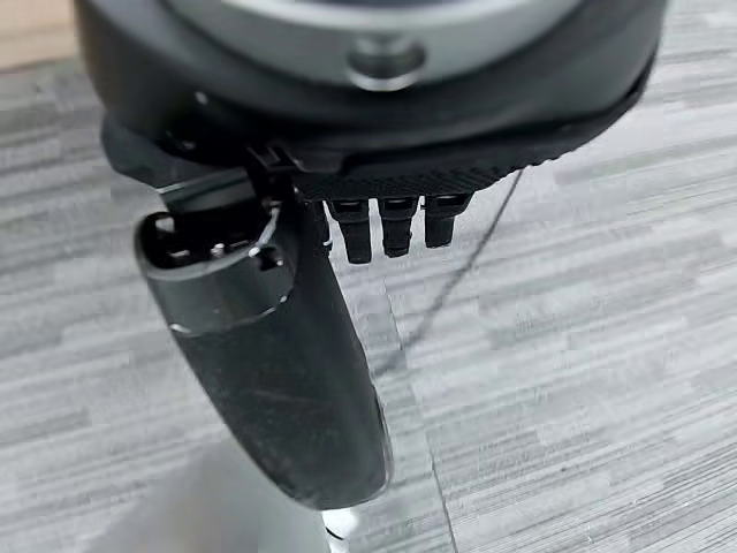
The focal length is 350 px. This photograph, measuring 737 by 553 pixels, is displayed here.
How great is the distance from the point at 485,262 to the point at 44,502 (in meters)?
0.771

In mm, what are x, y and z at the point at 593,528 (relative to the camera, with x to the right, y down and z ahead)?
(367, 389, 558)

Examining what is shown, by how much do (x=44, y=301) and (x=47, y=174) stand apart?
0.674 feet

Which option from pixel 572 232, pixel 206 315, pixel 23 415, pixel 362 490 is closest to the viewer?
pixel 206 315

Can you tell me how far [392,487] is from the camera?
0.537 m

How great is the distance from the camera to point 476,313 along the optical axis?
59.6cm

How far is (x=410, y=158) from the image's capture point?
60 mm

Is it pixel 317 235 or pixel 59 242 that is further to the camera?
pixel 59 242

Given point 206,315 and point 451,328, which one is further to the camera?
point 451,328

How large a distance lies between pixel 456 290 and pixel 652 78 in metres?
0.625

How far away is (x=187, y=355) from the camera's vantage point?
0.220 feet

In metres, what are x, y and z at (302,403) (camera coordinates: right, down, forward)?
(-0.014, 0.025, 0.074)

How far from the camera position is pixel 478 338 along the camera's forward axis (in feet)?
1.935

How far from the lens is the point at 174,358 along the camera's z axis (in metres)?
0.536

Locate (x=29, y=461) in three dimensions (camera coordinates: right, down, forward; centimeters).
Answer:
(-49.1, 25.3, 50.0)

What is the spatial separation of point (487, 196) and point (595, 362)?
13.66 inches

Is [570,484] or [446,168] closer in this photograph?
[446,168]

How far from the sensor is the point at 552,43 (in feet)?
0.142

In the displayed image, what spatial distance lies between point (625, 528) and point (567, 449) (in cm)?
15.7

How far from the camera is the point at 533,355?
596 millimetres

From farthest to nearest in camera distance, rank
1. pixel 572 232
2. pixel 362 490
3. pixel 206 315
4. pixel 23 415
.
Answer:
1. pixel 572 232
2. pixel 23 415
3. pixel 362 490
4. pixel 206 315

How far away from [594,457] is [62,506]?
82.2cm

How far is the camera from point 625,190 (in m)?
0.665
